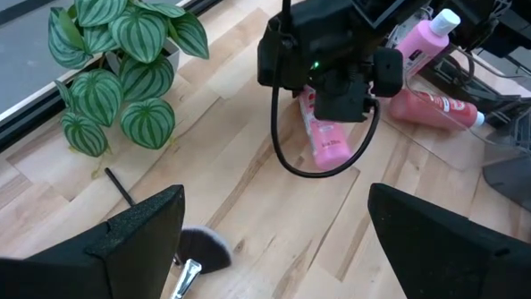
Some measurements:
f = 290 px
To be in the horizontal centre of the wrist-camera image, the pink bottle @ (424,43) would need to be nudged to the left.
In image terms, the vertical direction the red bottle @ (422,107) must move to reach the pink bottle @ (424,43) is up.
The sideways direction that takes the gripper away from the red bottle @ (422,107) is left.
